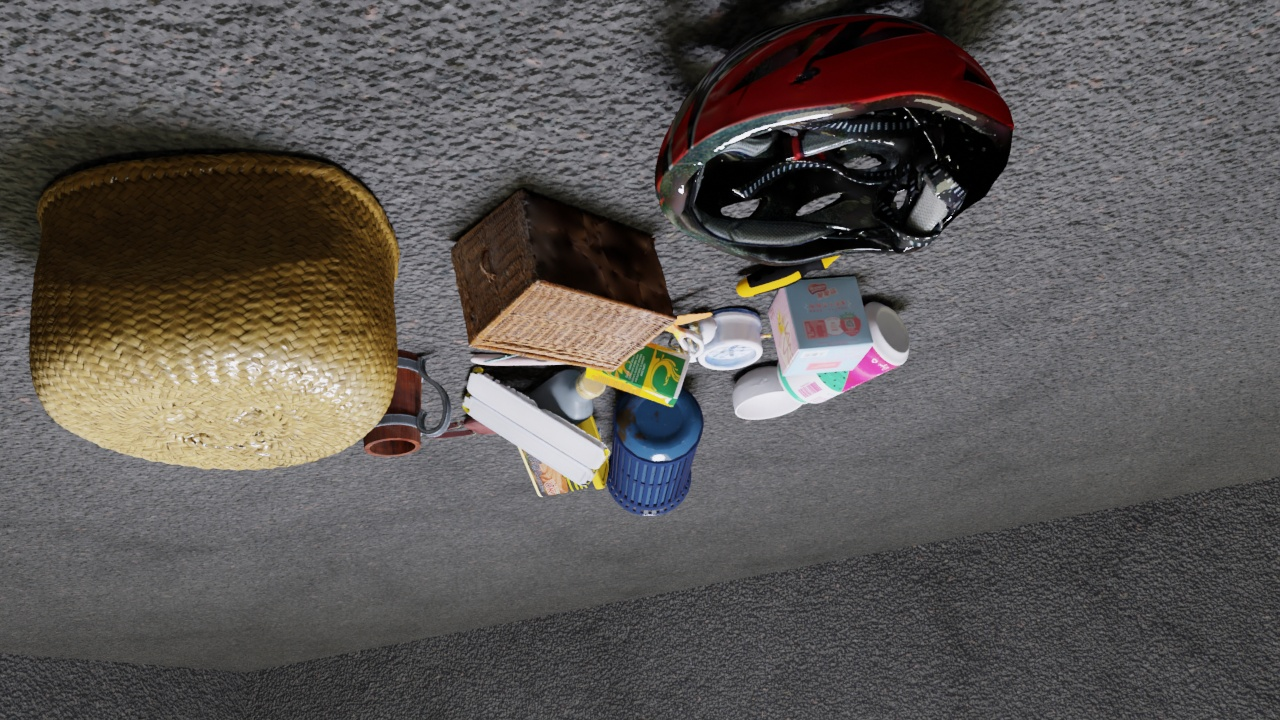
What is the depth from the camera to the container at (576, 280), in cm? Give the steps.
Edges: (456, 279), (665, 279)
Real size across the line of sight ≈ 20.7 cm
Apparent size = 665 - 456 = 209 px
Focal length ≈ 920 px
Depth = focal length · real size / apparent size = 920 · 20.7 / 209 = 91.1 cm
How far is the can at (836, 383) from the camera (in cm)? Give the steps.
Edges: (793, 398), (898, 314)
Real size across the line of sight ≈ 17.7 cm
Apparent size = √((898 - 793)² + (398 - 314)²) = 134 px
Depth = focal length · real size / apparent size = 920 · 17.7 / 134 = 121.5 cm
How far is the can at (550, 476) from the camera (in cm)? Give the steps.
Edges: (534, 487), (607, 456)
Real size across the line of sight ≈ 11.8 cm
Apparent size = √((607 - 534)² + (487 - 456)²) = 79 px
Depth = focal length · real size / apparent size = 920 · 11.8 / 79 = 137.4 cm
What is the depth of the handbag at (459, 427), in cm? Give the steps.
Edges: (431, 437), (494, 432)
Real size across the line of sight ≈ 9.2 cm
Apparent size = √((494 - 431)² + (437 - 432)²) = 63 px
Depth = focal length · real size / apparent size = 920 · 9.2 / 63 = 134.3 cm
